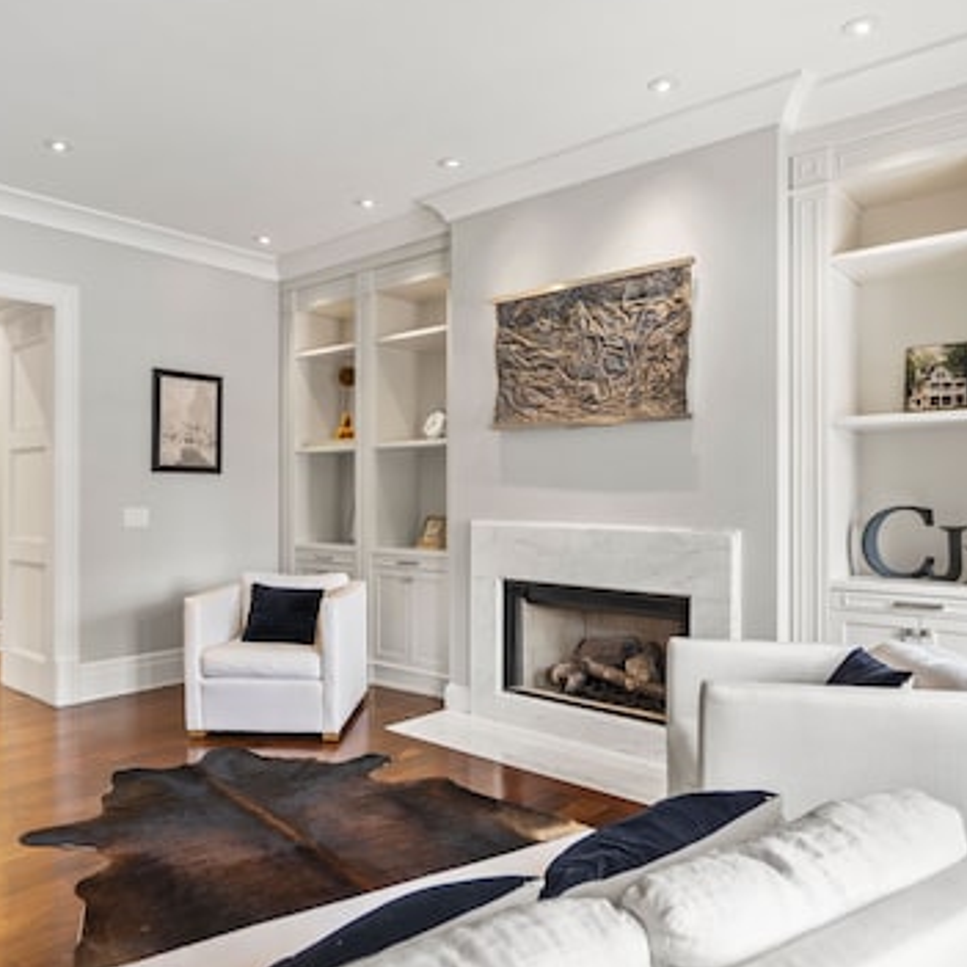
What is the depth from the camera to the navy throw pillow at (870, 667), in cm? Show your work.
Opposite edges: (831, 671), (913, 675)
Physical size parallel to the image plane ≈ 21.0 cm
Apparent size = √((913 - 831)² + (675 - 671)²) = 82 px
Focal length ≈ 860 px
Distance from the camera = focal length · physical size / apparent size = 860 · 21.0 / 82 = 220.2 cm
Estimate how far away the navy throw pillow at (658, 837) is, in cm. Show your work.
Opposite edges: (539, 895), (772, 792)
Physical size parallel to the image plane ≈ 35.1 cm
Apparent size = √((772 - 539)² + (895 - 792)²) = 255 px
Distance from the camera = focal length · physical size / apparent size = 860 · 35.1 / 255 = 118.4 cm
